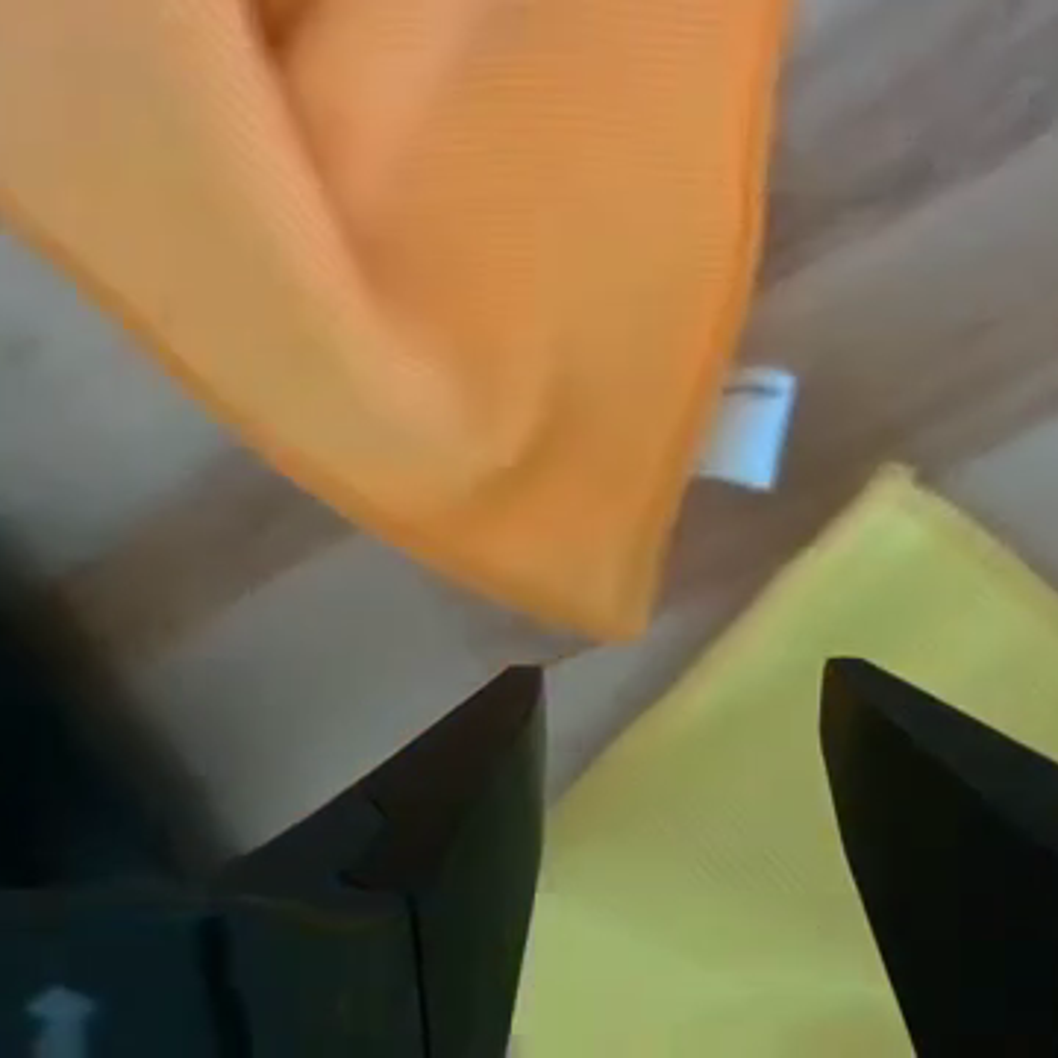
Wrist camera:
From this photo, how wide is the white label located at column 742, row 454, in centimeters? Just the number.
1.2
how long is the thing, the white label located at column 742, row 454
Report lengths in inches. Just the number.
0.8
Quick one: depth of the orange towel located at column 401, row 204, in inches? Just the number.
6.2
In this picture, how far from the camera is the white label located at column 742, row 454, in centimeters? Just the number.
16.6
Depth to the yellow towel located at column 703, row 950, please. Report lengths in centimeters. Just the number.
18.8
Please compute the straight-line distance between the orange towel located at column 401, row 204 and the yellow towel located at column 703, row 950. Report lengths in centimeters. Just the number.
15.1
